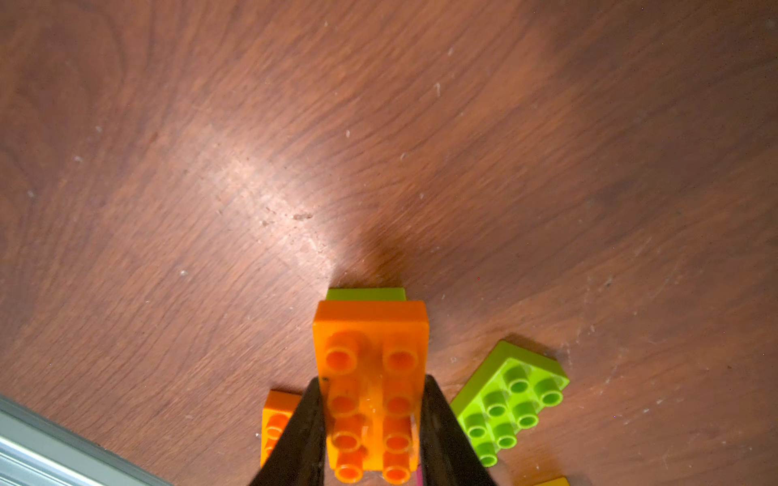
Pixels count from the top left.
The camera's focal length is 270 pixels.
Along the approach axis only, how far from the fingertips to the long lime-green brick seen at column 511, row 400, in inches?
0.7 in.
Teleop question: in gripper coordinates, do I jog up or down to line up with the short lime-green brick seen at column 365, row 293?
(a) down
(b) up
b
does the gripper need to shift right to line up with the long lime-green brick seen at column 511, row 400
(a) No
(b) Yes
b
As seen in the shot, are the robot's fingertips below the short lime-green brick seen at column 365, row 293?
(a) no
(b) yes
b
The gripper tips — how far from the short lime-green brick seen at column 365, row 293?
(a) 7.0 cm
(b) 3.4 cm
b
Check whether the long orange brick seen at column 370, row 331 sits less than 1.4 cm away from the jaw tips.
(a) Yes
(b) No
b
